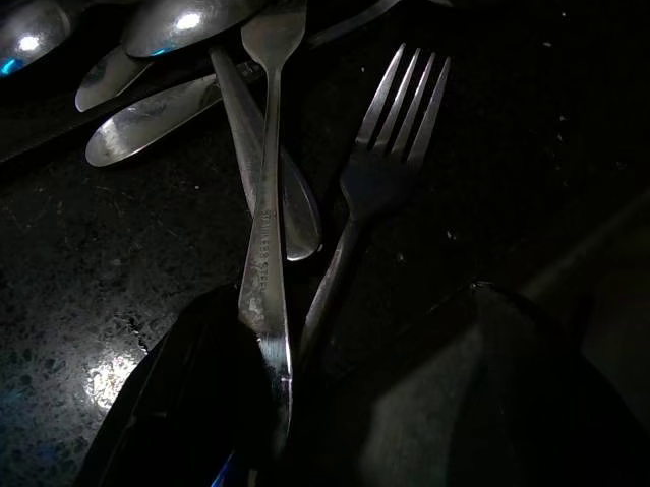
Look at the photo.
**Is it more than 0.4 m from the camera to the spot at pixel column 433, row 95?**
No.

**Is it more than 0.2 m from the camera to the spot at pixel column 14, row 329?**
No.

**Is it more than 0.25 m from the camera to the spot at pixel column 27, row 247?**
No.

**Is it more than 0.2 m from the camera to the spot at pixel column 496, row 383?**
No.

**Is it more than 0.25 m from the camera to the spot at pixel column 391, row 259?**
No.

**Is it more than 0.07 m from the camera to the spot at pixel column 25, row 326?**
Yes.

